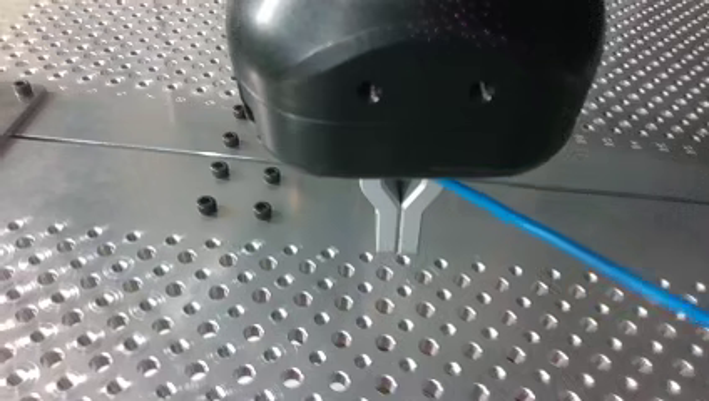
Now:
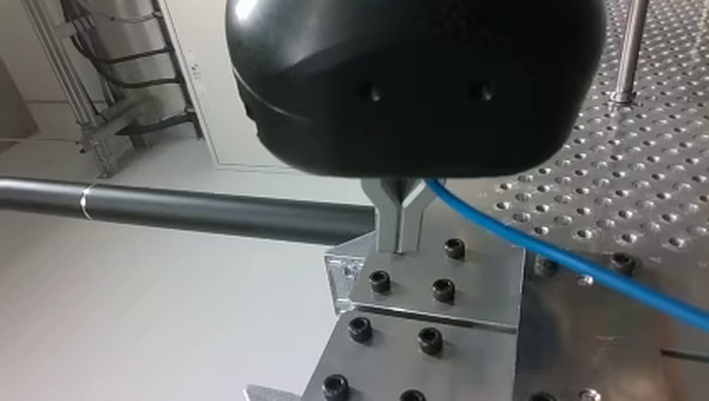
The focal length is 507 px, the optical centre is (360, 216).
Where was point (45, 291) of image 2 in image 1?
out of view
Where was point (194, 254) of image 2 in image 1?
out of view
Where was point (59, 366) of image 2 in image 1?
out of view
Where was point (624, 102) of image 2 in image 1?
out of view
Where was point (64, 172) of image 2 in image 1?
out of view
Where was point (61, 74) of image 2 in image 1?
out of view
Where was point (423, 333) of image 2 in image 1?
out of view
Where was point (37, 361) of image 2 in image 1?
out of view
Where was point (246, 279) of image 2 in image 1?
out of view
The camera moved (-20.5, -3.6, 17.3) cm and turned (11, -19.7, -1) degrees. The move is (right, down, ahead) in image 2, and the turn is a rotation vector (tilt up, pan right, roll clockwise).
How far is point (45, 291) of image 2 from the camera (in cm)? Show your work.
In image 1: out of view, so can't triangulate
Depth: about 137.1 cm
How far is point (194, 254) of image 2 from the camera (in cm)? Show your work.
In image 1: out of view, so can't triangulate
Depth: about 142.0 cm
